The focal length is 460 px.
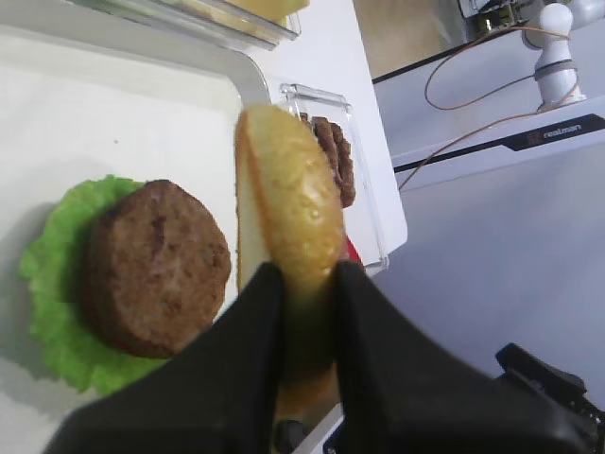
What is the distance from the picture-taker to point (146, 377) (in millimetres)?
67

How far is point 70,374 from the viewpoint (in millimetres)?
208

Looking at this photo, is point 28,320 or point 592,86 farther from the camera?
point 592,86

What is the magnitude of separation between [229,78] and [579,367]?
1656 millimetres

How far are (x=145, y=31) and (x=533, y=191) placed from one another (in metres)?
1.549

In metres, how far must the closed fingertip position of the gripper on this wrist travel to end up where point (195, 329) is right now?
0.147

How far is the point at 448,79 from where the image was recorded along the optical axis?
4.475ft

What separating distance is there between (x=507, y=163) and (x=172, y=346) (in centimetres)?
109.6

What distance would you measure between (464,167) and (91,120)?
1076mm

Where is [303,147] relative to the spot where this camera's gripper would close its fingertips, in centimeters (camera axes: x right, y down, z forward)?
(-0.1, -4.3, 0.2)

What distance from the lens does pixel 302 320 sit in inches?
4.26

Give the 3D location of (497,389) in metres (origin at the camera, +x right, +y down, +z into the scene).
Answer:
(0.026, 0.025, 0.063)

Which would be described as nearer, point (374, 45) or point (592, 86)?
point (592, 86)

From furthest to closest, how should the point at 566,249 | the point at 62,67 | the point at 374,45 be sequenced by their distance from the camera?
the point at 374,45 → the point at 566,249 → the point at 62,67

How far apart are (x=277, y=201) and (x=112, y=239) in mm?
131

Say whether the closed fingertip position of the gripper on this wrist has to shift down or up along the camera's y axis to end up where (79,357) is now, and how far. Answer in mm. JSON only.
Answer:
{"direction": "down", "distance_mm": 41}

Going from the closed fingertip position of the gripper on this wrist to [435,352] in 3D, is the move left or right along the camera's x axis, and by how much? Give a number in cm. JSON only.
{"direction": "right", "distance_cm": 2.0}

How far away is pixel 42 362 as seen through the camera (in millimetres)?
218

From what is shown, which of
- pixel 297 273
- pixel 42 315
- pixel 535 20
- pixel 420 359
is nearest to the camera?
pixel 420 359

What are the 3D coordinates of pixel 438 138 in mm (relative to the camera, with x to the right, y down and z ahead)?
(401, -200, 1385)

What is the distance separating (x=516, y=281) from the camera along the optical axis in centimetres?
162.0

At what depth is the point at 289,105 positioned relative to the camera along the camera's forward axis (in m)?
0.412

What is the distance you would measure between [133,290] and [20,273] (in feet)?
0.155

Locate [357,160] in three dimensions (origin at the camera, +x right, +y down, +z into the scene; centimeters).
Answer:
(6.1, -5.1, 51.9)

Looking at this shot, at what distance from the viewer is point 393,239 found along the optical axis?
27.03 inches

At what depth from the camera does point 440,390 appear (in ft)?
0.204
